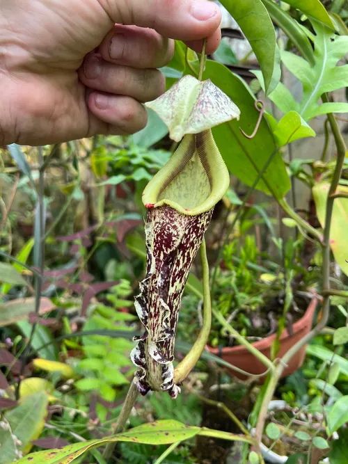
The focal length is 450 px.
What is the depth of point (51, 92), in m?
0.333
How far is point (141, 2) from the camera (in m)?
0.262
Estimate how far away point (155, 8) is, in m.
0.263
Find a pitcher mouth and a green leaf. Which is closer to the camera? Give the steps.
Pitcher mouth: at (190, 177), depth ≈ 27.6 cm
Green leaf: at (241, 147), depth ≈ 33.0 cm
Depths: 27.6 < 33.0
Answer: pitcher mouth
